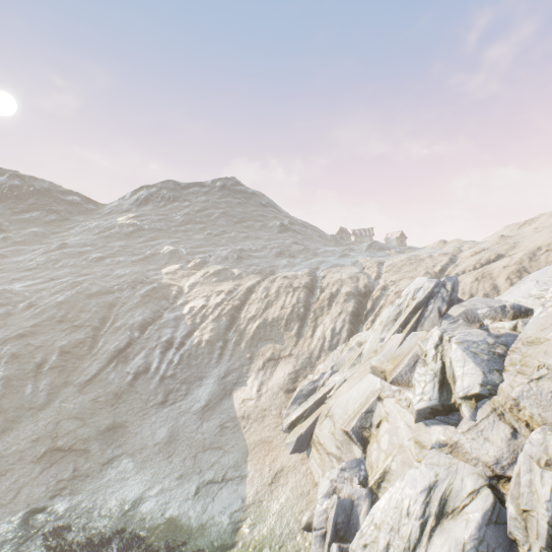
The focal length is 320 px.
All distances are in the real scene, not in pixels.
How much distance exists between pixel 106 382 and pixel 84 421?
16.1 ft

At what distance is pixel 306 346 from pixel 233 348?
818 cm

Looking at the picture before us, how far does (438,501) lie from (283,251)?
201ft

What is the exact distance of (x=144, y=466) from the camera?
24.5 metres

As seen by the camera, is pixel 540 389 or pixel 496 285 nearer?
pixel 540 389

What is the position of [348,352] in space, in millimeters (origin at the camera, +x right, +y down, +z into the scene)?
(6713, 7039, 29672)

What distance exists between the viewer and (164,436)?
1066 inches

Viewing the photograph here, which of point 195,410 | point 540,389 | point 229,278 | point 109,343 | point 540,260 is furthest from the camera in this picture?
point 229,278

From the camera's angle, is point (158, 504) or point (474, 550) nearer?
point (474, 550)

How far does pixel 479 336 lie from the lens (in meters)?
17.4

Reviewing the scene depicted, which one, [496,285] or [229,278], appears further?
[229,278]

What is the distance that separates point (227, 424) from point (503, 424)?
20.4m

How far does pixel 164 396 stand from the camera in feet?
103

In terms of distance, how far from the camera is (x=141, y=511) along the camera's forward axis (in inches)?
815

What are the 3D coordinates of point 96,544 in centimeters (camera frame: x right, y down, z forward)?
(-956, 1443, 1864)

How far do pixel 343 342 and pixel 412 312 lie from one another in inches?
410

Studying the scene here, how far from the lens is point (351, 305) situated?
38390mm

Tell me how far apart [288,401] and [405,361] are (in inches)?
453

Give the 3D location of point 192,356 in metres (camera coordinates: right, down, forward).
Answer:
(-8.87, 8.65, 35.77)

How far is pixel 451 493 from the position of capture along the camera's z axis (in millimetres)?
12805

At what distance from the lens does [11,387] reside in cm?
3207

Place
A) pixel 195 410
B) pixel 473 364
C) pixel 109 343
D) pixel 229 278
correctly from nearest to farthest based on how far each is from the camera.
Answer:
pixel 473 364
pixel 195 410
pixel 109 343
pixel 229 278

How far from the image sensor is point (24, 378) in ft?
109
